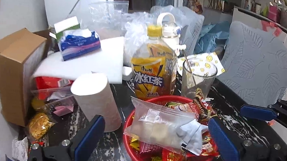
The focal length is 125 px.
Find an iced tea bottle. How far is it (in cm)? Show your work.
Pixel: (153, 69)
Endpoints: (131, 64), (177, 59)
Span in the image = √((177 - 131)² + (64 - 59)²) = 46 px
Real span ≈ 9.9 cm
Depth = focal length · real span / span in the image = 125 · 9.9 / 46 = 26.9 cm
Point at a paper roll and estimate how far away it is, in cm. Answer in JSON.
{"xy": [97, 101], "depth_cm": 19.9}
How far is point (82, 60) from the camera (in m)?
0.340
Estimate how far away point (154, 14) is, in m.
0.679
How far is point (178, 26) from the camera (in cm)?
40.9
